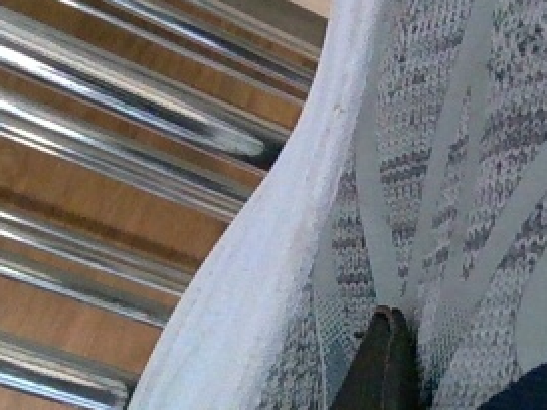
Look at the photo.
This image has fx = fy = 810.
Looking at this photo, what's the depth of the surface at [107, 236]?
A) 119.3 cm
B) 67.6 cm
B
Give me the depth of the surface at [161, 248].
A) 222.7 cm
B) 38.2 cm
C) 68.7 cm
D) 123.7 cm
C
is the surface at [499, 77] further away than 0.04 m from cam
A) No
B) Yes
B
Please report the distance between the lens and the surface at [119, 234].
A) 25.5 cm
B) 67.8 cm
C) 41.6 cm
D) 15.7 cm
B
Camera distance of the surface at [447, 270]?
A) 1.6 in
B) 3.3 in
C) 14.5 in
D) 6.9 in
B
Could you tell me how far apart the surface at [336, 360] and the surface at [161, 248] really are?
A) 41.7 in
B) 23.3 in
B
